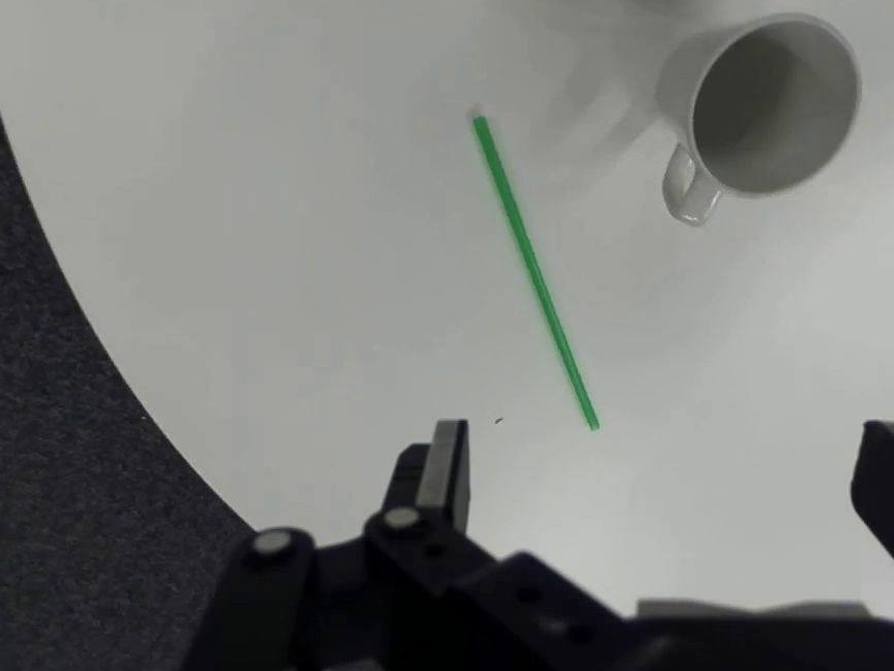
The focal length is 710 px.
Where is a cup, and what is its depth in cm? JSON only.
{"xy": [761, 77], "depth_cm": 41.7}
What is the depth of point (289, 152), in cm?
44.1
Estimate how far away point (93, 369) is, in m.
1.31
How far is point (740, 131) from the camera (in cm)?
42.5
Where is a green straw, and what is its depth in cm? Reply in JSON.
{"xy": [481, 121], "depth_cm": 44.1}
